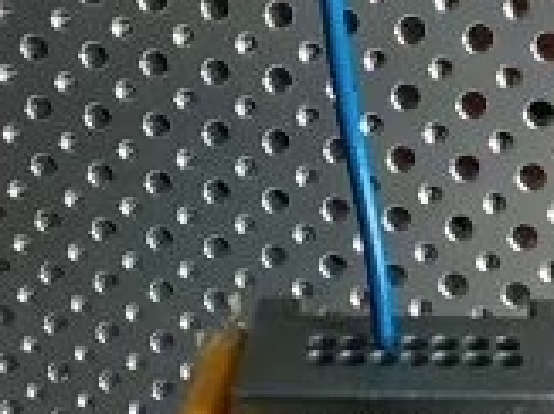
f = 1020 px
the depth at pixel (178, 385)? 0.370 meters.
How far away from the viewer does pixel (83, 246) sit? 0.363 meters.
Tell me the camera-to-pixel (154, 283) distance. 0.357 meters.
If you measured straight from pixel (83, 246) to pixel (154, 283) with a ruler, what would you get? 0.028 meters.
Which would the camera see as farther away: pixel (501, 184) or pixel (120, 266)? Pixel (120, 266).
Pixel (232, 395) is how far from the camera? 0.115 meters.
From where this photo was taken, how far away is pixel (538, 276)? 0.312 meters.
